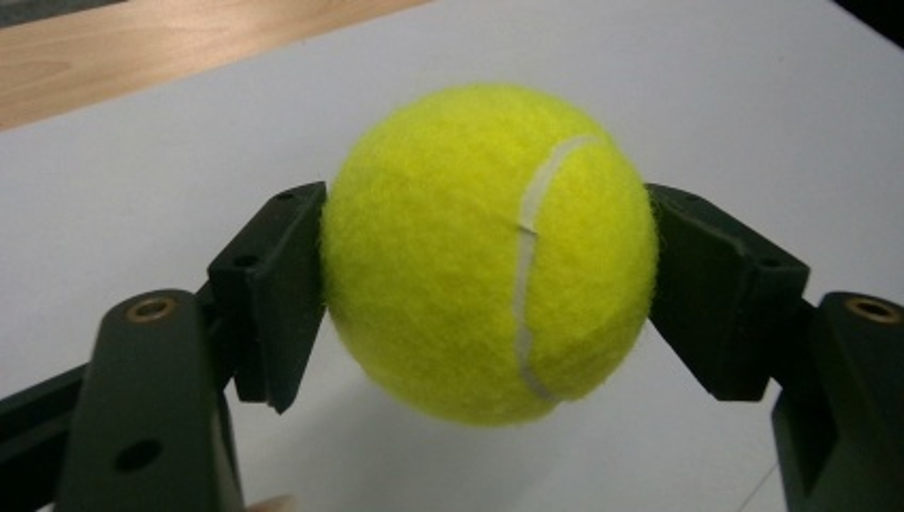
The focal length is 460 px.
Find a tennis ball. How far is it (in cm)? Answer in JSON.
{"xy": [487, 250], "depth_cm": 7.7}
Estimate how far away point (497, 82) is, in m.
0.26
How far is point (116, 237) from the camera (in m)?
0.17
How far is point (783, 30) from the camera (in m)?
0.35
